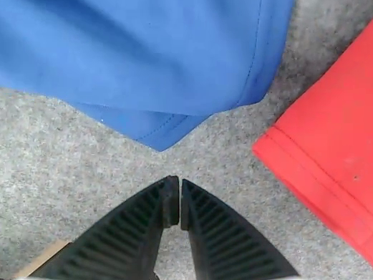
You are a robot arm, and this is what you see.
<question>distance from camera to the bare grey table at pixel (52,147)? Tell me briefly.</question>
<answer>Looks like 22.1 cm.</answer>
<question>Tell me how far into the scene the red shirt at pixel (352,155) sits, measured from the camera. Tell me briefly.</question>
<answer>Estimated at 17.2 cm.</answer>
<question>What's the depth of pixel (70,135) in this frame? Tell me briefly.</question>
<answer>I'd estimate 21.7 cm.</answer>
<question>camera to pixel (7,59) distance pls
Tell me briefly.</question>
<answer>It's about 16.6 cm away.</answer>
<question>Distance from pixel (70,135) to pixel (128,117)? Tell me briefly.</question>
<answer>It's about 5.0 cm.</answer>
